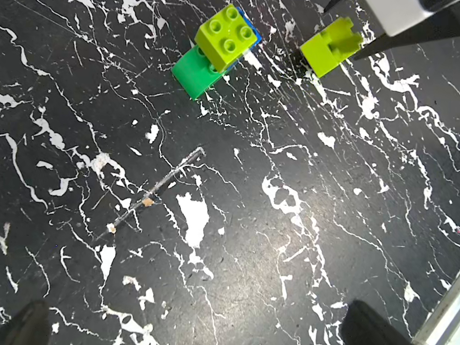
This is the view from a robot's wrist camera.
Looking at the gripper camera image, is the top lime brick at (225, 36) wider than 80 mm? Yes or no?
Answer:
no
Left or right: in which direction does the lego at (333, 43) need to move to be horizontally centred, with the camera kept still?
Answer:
left
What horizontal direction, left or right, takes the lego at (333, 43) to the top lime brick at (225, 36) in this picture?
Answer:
left
